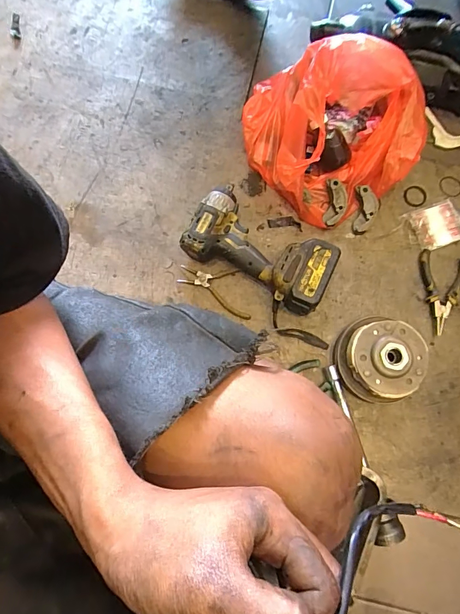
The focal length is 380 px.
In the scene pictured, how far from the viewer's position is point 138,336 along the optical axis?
0.968 feet

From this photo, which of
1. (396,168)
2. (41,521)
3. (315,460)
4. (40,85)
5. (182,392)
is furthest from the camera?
(40,85)

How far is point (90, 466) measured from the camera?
0.676 ft

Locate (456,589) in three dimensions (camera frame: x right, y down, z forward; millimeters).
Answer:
(362, 451, 608)

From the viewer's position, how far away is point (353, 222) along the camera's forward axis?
715 mm

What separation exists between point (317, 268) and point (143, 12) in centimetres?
68.0

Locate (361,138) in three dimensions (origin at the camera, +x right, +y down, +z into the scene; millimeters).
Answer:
(251, -319, 723)

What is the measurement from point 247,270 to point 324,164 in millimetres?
256

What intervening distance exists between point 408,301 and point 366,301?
0.254 ft

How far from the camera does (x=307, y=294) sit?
61.1 cm

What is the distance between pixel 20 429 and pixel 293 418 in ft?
0.557

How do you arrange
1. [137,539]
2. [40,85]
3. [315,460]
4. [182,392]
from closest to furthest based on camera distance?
[137,539]
[315,460]
[182,392]
[40,85]

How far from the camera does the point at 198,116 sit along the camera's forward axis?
2.523 ft

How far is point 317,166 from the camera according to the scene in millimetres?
720

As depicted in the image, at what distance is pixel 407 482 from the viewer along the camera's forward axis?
0.630 m

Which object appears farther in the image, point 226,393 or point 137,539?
point 226,393

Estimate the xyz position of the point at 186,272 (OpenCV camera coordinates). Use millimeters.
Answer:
(-80, -63, 695)

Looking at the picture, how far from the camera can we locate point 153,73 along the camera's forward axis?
78.2 cm

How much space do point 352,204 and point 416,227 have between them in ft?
0.414

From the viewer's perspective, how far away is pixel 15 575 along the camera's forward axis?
0.298 m

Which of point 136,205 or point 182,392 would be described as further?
point 136,205

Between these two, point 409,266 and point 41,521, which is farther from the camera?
point 409,266

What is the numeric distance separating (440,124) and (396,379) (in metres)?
0.550
